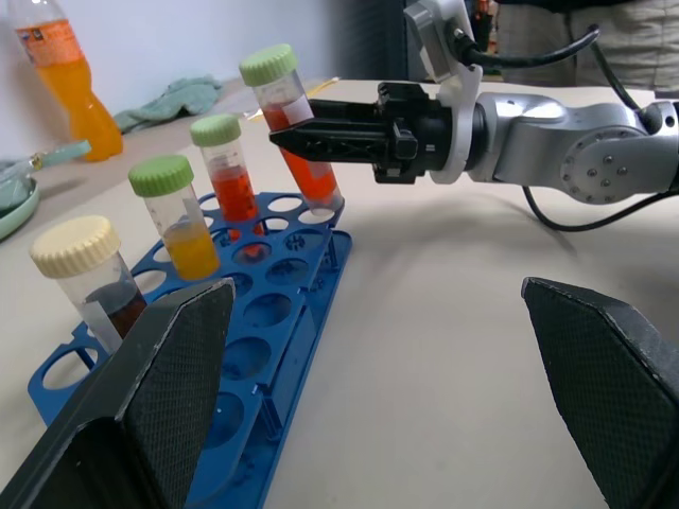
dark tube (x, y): x=97, y=287
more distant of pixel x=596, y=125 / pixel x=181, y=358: Pixel x=596, y=125.
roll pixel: No roll in view.
